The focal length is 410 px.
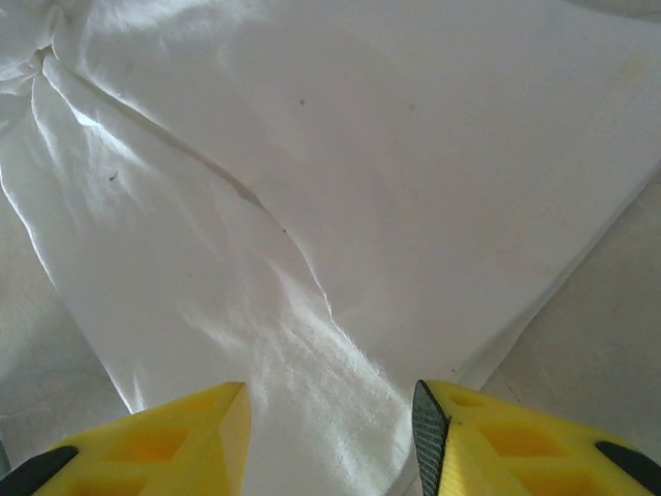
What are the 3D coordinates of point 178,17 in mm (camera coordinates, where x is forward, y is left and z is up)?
(231, 85, 134)

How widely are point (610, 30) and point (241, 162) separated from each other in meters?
0.14

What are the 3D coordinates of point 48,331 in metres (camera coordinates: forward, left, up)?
(0.284, 0.196, -0.058)

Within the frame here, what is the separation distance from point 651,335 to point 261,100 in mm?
167

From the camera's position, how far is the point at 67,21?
0.31 metres

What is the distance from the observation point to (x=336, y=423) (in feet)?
0.49

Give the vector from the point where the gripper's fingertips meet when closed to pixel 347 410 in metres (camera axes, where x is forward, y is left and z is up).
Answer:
(0.053, -0.006, -0.023)

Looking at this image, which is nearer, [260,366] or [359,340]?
[359,340]

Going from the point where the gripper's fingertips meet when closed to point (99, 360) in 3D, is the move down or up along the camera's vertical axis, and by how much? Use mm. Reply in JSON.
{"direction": "down", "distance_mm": 31}

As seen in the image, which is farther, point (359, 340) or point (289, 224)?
point (289, 224)

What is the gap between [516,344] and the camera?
0.12m

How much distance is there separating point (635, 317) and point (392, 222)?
0.243ft

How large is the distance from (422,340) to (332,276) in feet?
0.14

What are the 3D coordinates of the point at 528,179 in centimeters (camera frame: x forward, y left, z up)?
(12.1, -6.1, 2.1)

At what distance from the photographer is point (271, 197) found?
177mm

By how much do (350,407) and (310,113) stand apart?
0.385 ft

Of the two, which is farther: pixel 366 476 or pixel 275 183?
pixel 275 183

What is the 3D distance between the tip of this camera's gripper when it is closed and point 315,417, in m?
0.07

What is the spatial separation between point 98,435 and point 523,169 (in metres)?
0.12

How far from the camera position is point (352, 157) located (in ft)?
0.51

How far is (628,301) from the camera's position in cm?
10.4

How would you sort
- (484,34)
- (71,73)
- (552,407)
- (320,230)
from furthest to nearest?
(71,73)
(320,230)
(484,34)
(552,407)

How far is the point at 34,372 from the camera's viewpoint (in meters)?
0.29

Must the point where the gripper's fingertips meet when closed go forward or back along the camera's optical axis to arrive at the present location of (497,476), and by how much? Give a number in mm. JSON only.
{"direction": "back", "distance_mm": 38}

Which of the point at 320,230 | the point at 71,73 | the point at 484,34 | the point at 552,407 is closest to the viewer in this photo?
the point at 552,407

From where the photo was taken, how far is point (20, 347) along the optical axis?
0.31 metres

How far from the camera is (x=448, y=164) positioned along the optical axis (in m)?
0.14
